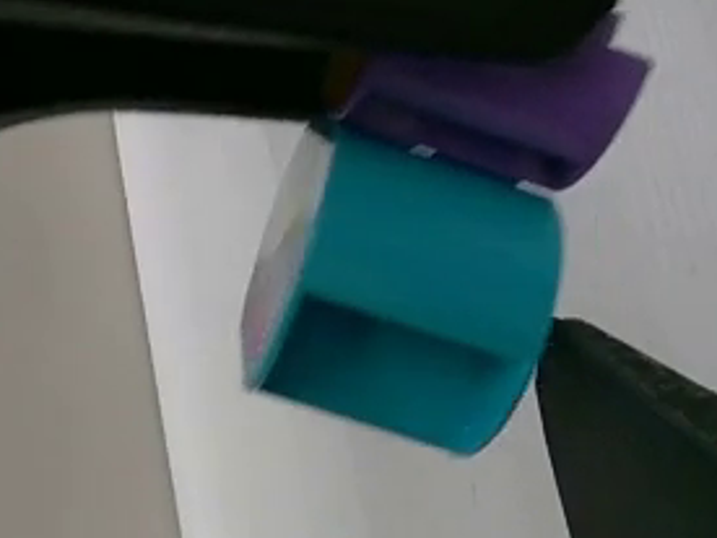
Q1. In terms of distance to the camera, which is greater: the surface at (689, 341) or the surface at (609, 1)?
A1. the surface at (689, 341)

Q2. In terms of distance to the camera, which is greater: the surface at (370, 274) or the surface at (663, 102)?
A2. the surface at (663, 102)

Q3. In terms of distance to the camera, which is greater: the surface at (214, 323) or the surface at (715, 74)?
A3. the surface at (214, 323)

